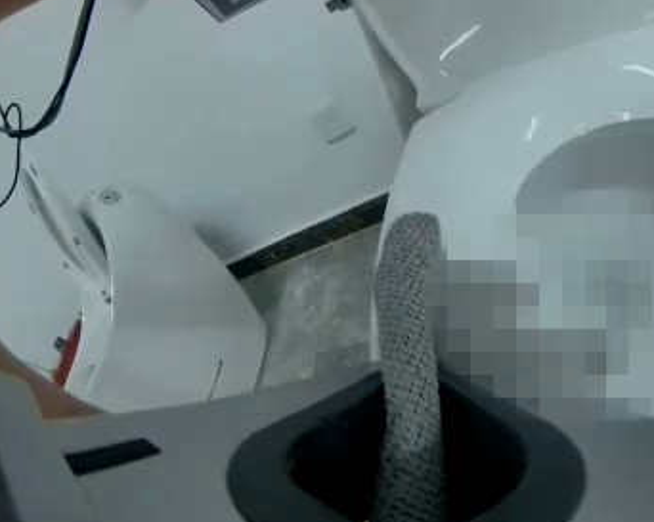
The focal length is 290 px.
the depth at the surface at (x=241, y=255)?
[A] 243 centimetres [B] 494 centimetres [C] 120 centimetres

C

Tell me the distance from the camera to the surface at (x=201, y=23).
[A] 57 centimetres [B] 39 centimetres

A

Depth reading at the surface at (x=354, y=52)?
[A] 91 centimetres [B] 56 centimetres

B

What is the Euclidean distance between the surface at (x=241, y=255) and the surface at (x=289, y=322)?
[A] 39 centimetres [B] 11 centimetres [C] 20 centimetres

A

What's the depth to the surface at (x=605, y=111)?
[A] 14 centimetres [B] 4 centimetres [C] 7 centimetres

A

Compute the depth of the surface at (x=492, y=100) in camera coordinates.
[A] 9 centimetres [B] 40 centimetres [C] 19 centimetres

C

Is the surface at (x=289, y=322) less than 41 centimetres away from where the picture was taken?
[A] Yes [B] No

B

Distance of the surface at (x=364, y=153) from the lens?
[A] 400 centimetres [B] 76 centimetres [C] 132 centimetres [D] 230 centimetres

B

